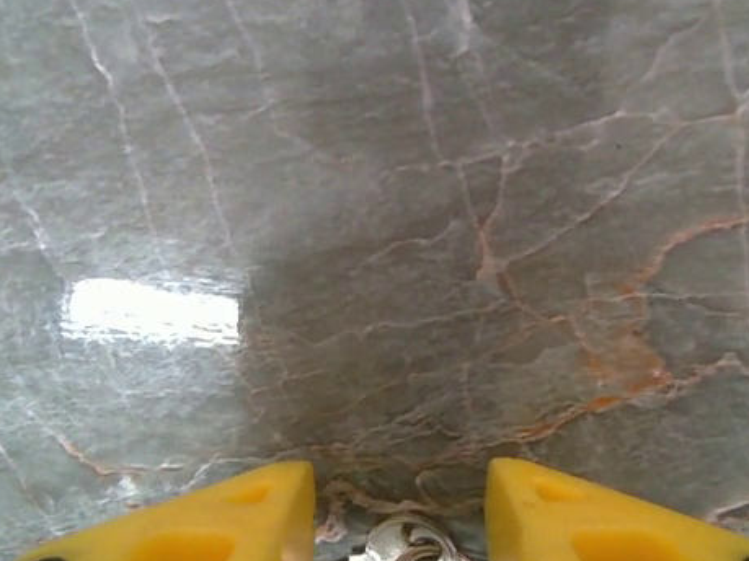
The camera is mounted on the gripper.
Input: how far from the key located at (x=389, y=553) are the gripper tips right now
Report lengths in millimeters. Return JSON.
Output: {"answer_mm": 13}
